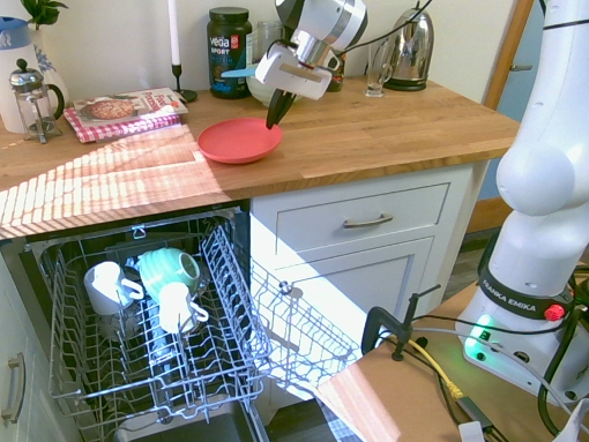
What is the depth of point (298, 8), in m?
0.803
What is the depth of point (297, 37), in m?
0.939
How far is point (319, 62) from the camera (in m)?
0.961
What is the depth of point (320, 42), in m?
0.928
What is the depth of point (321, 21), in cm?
82.2
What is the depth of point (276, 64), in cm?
93.5
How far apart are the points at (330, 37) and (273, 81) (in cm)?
15.7
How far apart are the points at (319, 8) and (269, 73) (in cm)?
17.0
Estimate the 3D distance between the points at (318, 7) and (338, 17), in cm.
4.4
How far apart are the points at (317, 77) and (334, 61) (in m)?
0.051
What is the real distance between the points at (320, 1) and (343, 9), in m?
0.047
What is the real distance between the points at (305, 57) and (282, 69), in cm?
5.4
